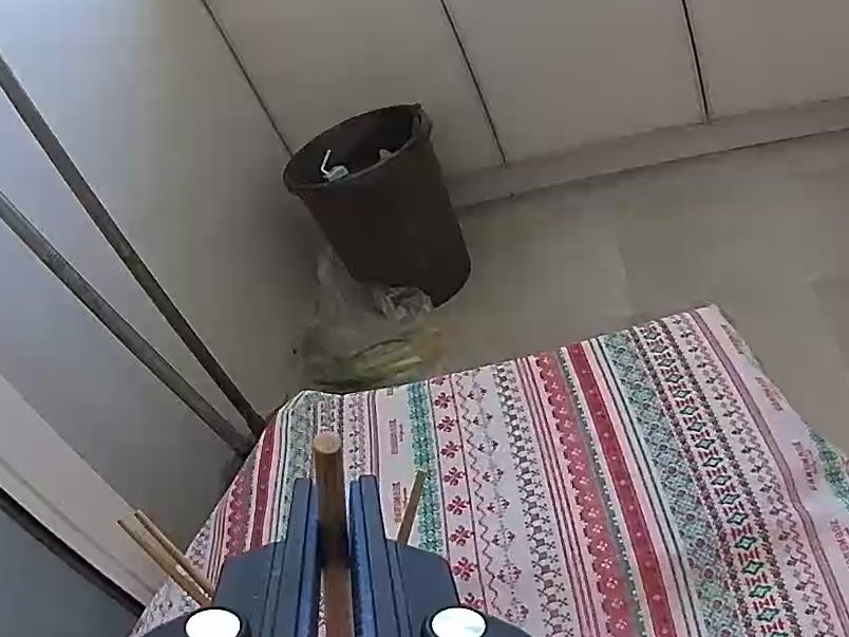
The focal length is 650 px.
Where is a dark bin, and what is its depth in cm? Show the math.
Position in the image: (390, 222)
Endpoints: (322, 231), (448, 195)
Apparent span = √((448 - 322)² + (231 - 195)²) = 131 px
Physical span ≈ 21.4 cm
Depth = focal length × physical span / apparent span = 650 × 21.4 / 131 = 106.2 cm
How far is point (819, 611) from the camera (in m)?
0.297
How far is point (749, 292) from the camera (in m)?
0.827
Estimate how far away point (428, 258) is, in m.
1.060
